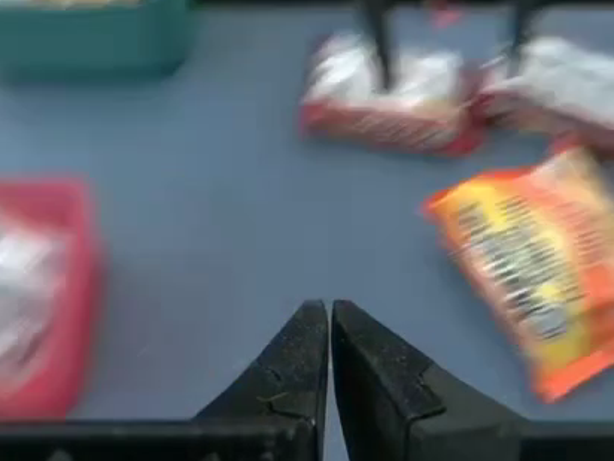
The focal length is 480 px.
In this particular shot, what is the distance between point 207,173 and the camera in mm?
362

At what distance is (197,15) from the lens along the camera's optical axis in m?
0.485

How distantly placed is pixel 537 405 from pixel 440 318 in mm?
70

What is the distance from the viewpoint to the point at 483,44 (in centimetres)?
47.4

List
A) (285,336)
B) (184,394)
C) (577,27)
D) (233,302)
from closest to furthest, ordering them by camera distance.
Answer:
(285,336) → (184,394) → (233,302) → (577,27)

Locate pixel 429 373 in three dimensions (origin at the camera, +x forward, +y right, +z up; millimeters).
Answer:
(71, 18, -21)

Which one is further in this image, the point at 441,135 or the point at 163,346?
the point at 441,135

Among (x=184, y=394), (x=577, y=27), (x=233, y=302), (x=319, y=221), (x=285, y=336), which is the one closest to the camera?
(x=285, y=336)

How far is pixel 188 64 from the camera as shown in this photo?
17.22 inches

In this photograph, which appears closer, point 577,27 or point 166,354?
point 166,354

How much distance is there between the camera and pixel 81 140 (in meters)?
0.376

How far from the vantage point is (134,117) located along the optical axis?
395 mm

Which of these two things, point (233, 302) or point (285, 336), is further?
point (233, 302)

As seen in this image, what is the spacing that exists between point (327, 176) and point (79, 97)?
226 mm

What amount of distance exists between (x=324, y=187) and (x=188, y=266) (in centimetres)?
11.5

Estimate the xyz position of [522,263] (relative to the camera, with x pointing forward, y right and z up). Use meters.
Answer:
(0.281, 0.123, -0.019)

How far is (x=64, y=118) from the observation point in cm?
39.0

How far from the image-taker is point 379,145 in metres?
0.387

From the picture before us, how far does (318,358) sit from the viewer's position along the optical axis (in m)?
0.075

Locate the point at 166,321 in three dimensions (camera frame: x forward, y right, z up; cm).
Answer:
(29.2, -8.7, -5.6)

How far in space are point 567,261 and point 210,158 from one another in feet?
0.824

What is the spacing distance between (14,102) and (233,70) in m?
0.190
